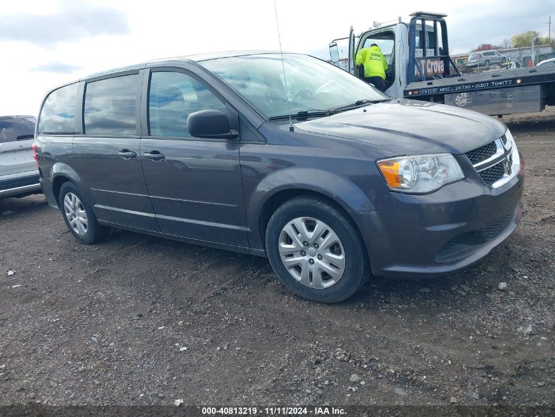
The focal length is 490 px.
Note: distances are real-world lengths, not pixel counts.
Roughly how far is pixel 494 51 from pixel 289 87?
4297 centimetres

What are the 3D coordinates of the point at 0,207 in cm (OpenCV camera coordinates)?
(-494, -1, 879)

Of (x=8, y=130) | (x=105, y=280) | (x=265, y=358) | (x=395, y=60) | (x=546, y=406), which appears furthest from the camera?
(x=395, y=60)

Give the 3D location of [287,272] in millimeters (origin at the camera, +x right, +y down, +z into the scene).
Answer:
(74, 462, 3576)

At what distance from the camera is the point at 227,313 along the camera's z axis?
3.55 m

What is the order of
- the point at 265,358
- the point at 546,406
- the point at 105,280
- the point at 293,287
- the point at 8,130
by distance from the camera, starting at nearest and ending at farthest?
the point at 546,406
the point at 265,358
the point at 293,287
the point at 105,280
the point at 8,130

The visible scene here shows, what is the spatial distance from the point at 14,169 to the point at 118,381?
589cm

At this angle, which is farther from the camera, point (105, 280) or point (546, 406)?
point (105, 280)

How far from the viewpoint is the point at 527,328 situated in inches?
113

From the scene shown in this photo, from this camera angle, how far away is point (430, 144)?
121 inches

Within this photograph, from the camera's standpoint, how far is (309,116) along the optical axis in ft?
12.4

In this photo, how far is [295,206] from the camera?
3379 mm

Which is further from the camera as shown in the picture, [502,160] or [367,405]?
[502,160]

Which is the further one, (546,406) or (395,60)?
(395,60)

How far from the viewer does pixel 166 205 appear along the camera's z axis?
14.1 feet

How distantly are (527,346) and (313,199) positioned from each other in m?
1.52

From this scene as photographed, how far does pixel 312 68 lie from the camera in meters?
4.62

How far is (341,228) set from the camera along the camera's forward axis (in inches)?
126

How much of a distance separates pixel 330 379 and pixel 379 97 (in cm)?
279

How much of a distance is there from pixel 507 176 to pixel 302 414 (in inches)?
84.9

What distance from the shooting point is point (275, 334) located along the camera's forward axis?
10.5 ft

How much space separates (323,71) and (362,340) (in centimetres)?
268

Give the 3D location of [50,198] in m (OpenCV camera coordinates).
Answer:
(-2.75, -0.12, 5.98)
